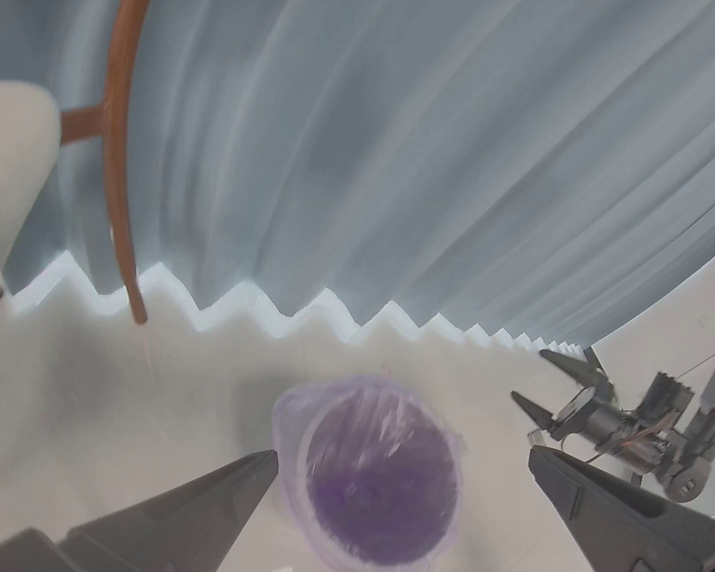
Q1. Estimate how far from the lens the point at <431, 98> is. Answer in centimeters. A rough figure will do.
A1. About 28 centimeters.

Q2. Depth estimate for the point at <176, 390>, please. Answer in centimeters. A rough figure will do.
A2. I'd estimate 41 centimeters.

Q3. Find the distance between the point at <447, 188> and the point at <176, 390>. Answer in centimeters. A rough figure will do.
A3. Best guess: 59 centimeters.

